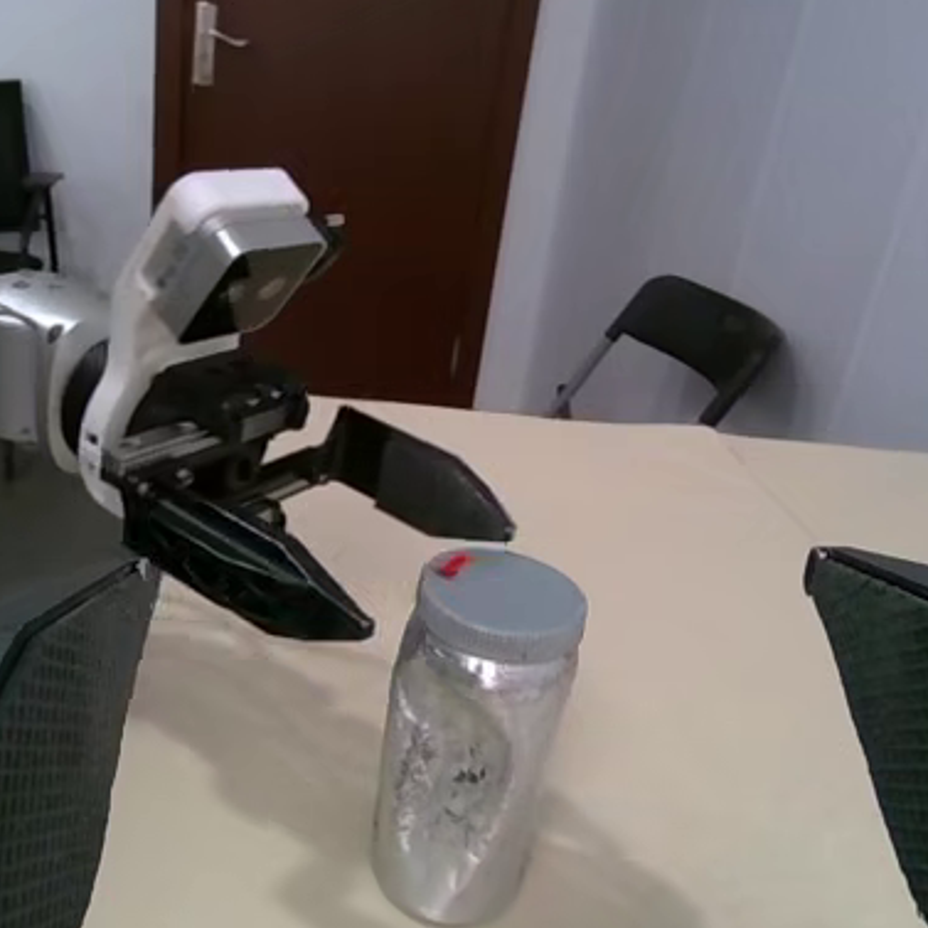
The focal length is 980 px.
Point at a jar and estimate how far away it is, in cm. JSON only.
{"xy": [488, 656], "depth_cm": 28.2}
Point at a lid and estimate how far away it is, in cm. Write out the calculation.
Location: (500, 606)
Endpoints: (419, 587), (584, 625)
Apparent size = √((584 − 419)² + (625 − 587)²) = 169 px
Actual size ≈ 5.1 cm
Distance = focal length × actual size ÷ apparent size = 980 × 5.1 ÷ 169 = 29.6 cm
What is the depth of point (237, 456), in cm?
30.0
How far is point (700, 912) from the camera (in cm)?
33.9
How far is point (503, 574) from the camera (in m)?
0.302
